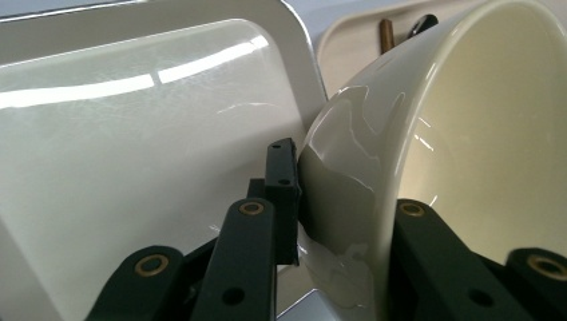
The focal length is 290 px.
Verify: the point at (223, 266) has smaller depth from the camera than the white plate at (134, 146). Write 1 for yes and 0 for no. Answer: 1
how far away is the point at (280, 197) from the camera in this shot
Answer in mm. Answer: Approximately 80 millimetres
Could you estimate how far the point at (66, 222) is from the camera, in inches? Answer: Approximately 4.5 inches
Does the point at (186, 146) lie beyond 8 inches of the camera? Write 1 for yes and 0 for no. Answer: 0
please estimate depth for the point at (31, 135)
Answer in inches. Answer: Approximately 4.3 inches
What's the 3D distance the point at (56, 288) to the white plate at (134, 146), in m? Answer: Approximately 0.063 metres
